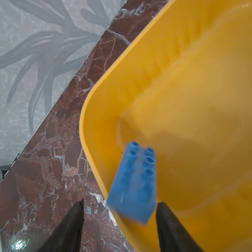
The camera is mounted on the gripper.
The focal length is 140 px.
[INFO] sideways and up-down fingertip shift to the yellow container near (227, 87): 11.7 centimetres to the right, 5.5 centimetres up
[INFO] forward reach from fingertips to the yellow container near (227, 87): 8.8 centimetres
